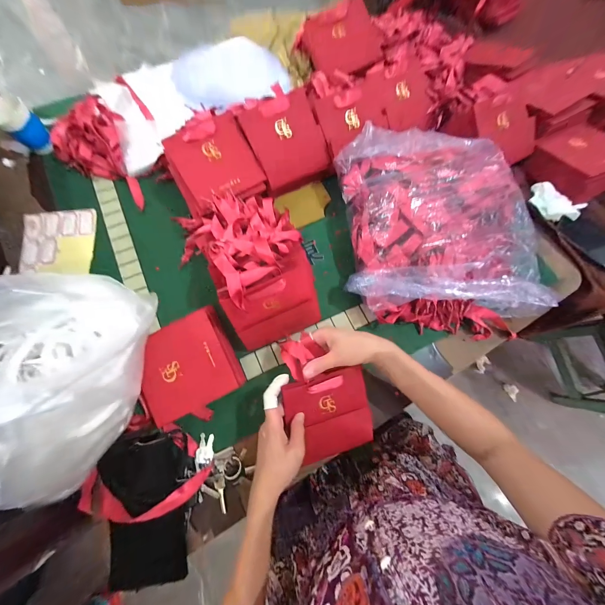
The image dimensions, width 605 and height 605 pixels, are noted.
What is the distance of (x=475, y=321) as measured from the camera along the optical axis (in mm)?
478

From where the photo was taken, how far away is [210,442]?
1.415 ft

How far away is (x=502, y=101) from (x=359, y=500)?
77.7 centimetres

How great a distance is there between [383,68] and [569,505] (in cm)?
77.1

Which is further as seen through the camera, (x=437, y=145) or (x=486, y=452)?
(x=437, y=145)

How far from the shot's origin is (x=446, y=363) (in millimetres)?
478

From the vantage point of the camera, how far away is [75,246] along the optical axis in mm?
516

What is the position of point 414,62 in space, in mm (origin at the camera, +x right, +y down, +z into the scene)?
(241, -514, 560)

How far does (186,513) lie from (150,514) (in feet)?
0.179

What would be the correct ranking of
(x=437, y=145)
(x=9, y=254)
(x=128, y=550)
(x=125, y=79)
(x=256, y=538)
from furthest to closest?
(x=125, y=79) → (x=9, y=254) → (x=437, y=145) → (x=128, y=550) → (x=256, y=538)

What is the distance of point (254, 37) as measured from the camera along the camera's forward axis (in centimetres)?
123.6

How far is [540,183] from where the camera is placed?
22.60 inches

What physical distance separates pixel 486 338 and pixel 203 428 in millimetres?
523

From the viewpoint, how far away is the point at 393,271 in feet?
1.453

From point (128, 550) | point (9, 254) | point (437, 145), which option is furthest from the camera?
point (9, 254)

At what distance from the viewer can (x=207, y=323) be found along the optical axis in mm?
432

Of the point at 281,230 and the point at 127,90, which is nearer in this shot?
the point at 281,230

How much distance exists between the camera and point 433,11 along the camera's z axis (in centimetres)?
76.1

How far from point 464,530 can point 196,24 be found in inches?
90.51

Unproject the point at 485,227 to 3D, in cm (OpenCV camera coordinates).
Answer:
(32.0, -13.1, 45.6)

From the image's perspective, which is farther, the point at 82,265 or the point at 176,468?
the point at 82,265

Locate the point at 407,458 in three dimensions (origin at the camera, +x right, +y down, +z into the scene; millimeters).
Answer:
(177, 263, 441)

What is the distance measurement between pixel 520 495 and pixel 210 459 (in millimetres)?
420
